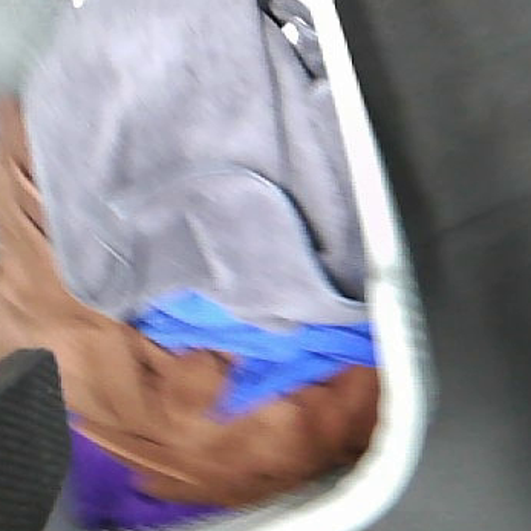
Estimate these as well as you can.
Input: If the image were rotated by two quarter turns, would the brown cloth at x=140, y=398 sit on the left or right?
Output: right
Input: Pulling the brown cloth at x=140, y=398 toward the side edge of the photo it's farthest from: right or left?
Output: right
